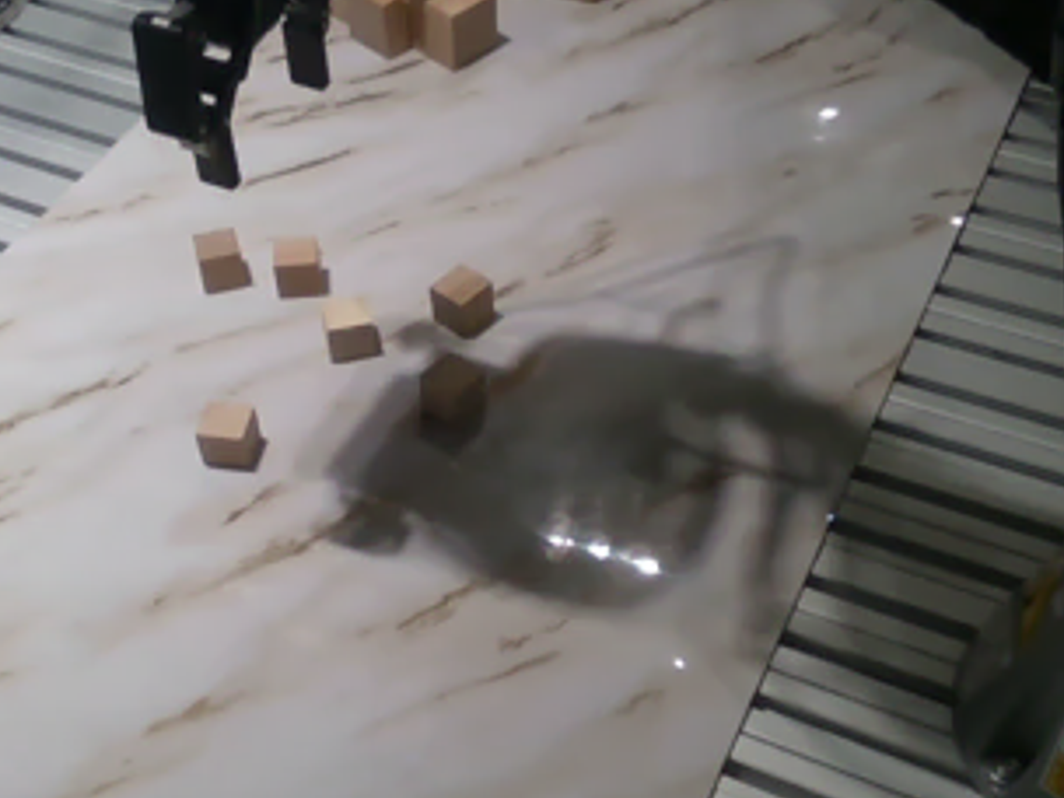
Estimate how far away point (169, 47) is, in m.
0.73
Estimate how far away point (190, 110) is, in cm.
74.7
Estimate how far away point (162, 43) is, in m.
0.73
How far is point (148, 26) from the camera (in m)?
0.73
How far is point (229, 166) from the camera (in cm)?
79.6
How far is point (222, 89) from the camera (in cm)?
76.5
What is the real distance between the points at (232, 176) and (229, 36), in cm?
7.1
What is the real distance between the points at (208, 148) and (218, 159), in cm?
1.0
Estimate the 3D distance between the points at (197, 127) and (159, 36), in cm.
4.7
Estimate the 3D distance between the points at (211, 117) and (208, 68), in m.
0.02
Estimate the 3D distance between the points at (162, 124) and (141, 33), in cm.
4.6
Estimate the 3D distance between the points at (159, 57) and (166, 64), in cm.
0.7
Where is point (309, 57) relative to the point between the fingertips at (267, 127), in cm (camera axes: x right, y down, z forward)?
2.1, -3.9, 1.1
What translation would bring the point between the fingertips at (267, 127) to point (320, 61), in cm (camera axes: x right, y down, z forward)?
2.6, -3.7, 1.0
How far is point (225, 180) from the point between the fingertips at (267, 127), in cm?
5.0
